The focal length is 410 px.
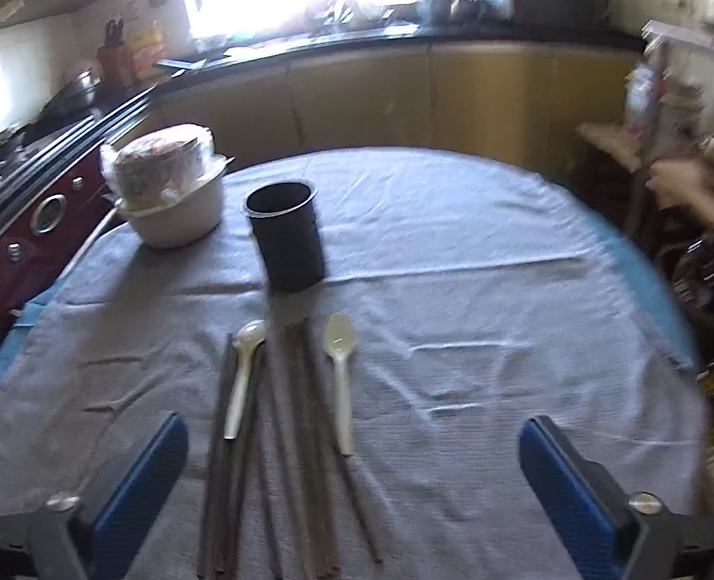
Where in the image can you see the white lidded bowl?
[173,203]

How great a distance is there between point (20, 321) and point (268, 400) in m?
0.46

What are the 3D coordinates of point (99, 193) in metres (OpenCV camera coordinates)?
(-0.581, -0.220, 0.781)

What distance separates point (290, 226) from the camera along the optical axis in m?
0.41

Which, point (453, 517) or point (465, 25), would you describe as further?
point (465, 25)

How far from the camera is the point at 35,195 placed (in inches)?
22.49

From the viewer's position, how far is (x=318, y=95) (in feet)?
3.73

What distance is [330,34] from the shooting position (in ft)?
4.26

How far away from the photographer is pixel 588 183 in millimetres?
1276

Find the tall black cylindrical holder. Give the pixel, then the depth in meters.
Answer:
(291, 243), 0.424 meters

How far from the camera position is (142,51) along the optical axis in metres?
1.35

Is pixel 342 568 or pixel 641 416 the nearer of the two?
pixel 342 568

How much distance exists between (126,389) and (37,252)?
42.0cm

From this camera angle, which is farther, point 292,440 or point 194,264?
point 194,264

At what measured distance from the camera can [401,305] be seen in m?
0.42

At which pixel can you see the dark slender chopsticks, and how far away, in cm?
[307, 441], 31.6 cm

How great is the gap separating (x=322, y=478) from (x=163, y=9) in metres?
1.87

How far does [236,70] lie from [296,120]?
0.25 meters

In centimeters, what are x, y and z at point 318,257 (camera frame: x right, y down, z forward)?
(-4.3, -3.6, 45.9)

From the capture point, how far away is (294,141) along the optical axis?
1228mm
